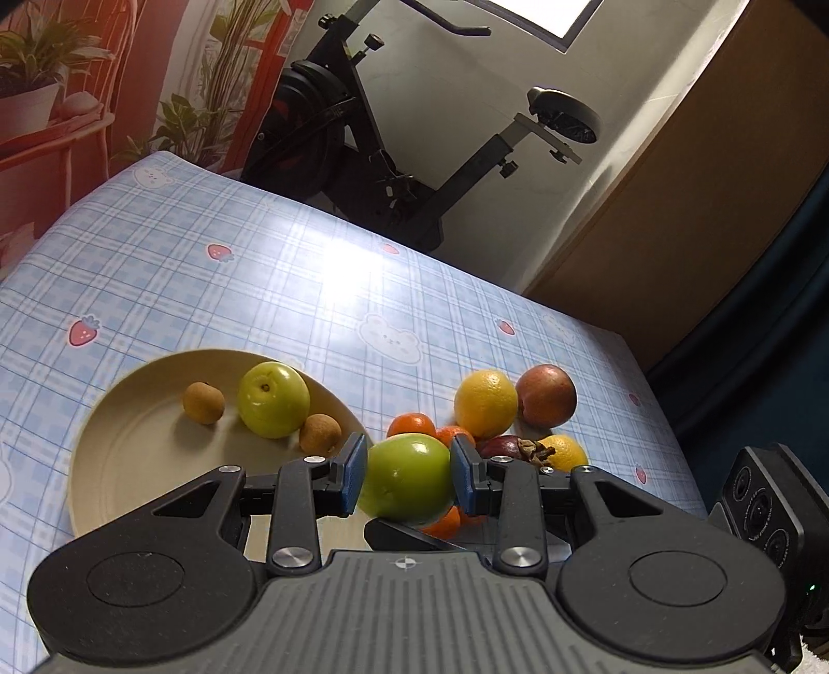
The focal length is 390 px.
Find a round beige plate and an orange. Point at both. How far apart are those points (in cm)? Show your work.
Round beige plate: pixel (139, 448), depth ≈ 18.8 cm
Orange: pixel (413, 422), depth ≈ 27.4 cm
Offset in the image plane ≈ 16.6 cm
Depth offset = 27.4 − 18.8 = 8.6 cm
Distance = √(offset in the image plane² + depth offset²) = √(16.6² + 8.6²) = 18.7 cm
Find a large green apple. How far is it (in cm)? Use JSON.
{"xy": [407, 485], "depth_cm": 14.4}
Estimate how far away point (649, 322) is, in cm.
67.2
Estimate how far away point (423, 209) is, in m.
1.03
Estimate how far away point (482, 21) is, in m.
0.88
